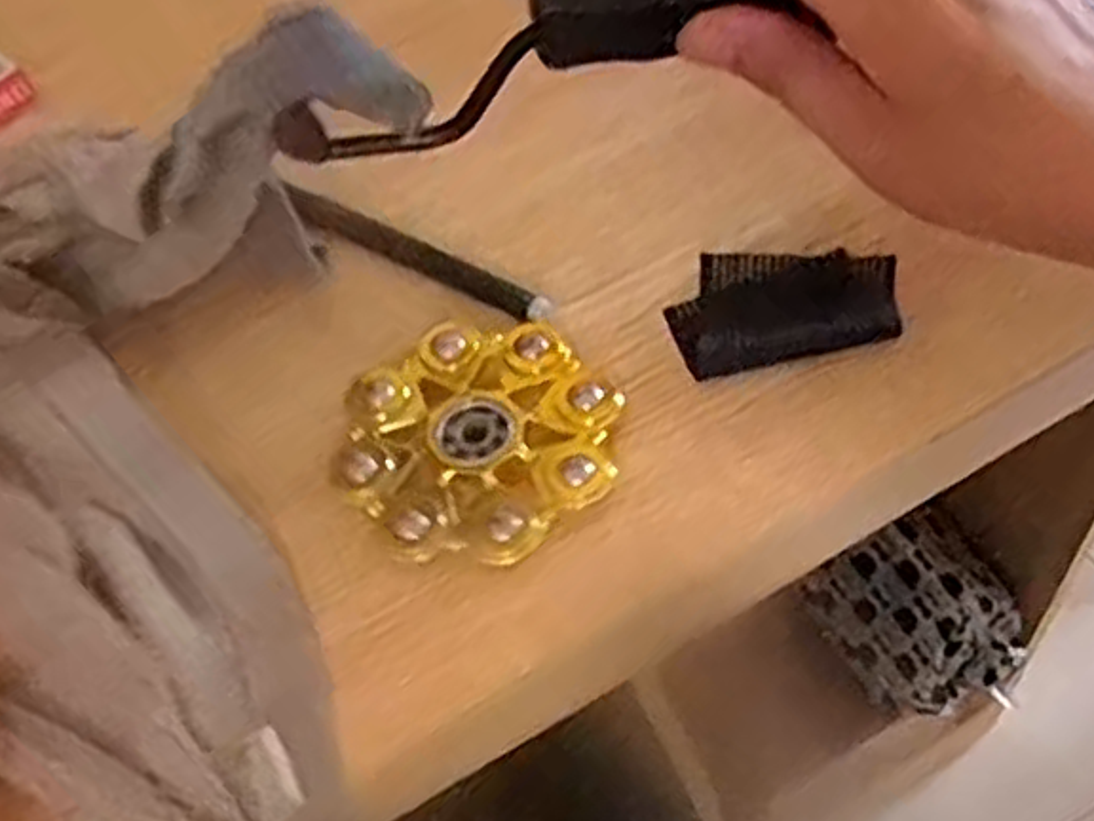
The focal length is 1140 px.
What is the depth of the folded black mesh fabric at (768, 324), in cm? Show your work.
Edge pixels: (664, 321), (896, 271)
Actual size ≈ 7.1 cm
Size in pixels = √((896 − 664)² + (321 − 271)²) = 237 px
Distance = focal length × actual size / size in pixels = 1140 × 7.1 / 237 = 34.2 cm
